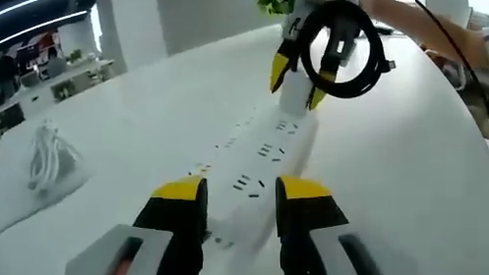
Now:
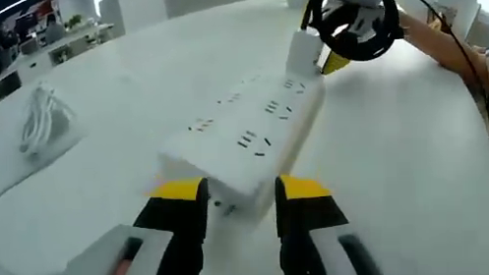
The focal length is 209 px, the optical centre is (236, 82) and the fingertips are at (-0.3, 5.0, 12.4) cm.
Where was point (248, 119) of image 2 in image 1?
[243, 163]
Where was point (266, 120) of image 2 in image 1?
[260, 163]
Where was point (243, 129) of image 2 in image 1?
[239, 172]
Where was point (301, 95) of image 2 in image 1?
[293, 136]
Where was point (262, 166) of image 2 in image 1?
[256, 206]
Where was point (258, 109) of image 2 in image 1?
[252, 153]
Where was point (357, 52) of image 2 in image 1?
[345, 90]
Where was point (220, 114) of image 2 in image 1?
[218, 158]
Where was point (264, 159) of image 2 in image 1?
[258, 200]
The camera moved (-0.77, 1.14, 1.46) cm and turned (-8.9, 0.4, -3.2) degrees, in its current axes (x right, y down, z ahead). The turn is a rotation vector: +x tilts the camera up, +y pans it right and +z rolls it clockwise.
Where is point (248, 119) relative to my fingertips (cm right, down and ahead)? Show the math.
Same point in image 1: (243, 163)
Lens distortion: small
With the camera's turn undone = (243, 163) rotated by (8.9, -0.4, 3.2) degrees = (238, 128)
Shift in x = 238 - 248 = -10 px
Pixels from centre = 238 - 236 = 2 px
Depth = (focal length × move right - pixels from centre × move ahead) / shift = (209 × (-0.77) - 2 × 1.46) / (-10) = (-160.93 - 2.92) / (-10) = -163.85 / (-10) = 16.4 cm
Right of the camera = (x - centre x) × depth / focal length = (248 - 236) × 16.4 / 209 = 0.9 cm
Down from the camera = (y - centre y) × depth / focal length = (119 - 82) × 16.4 / 209 = 2.9 cm
From the fingertips = (right, down, depth) - fingertips = (0.9, 2.9, 16.4) - (-0.3, 5.0, 12.4) = (1.2, -2.1, 4.0) cm
Is that point where the fingertips would close? no
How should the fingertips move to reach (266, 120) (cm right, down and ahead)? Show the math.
Same point in image 1: (260, 163)
Lens distortion: too large to triangulate
Estimated depth ≈ 17.0 cm
Right of the camera = (x - centre x) × depth / focal length = (266 - 236) × 17.0 / 209 = 2.4 cm
Down from the camera = (y - centre y) × depth / focal length = (120 - 82) × 17.0 / 209 = 3.1 cm
From the fingertips = (right, down, depth) - fingertips = (2.4, 3.1, 17.0) - (-0.3, 5.0, 12.4) = (2.7, -1.9, 4.6) cm
Is that point where the fingertips would close? no
